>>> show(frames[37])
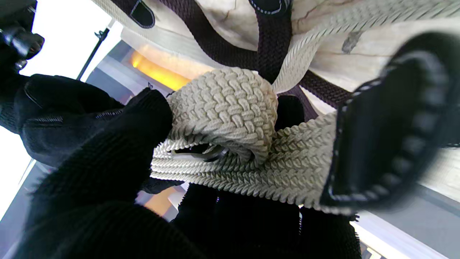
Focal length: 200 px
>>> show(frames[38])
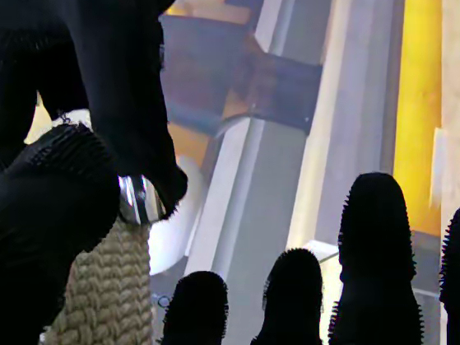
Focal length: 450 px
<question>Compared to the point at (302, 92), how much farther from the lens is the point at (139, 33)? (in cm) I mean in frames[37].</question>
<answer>around 9.4cm</answer>
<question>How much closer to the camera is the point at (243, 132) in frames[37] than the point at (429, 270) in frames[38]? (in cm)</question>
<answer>41.4cm</answer>
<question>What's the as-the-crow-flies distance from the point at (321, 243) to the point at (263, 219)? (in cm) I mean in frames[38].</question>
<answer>around 7.1cm</answer>
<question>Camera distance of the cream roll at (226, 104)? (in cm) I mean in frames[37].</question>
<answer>around 9.0cm</answer>
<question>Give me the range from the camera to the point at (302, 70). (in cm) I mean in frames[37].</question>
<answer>around 16.8cm</answer>
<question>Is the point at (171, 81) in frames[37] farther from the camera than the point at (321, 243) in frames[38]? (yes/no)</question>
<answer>yes</answer>
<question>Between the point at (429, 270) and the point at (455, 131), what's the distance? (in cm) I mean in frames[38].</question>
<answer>around 17.3cm</answer>
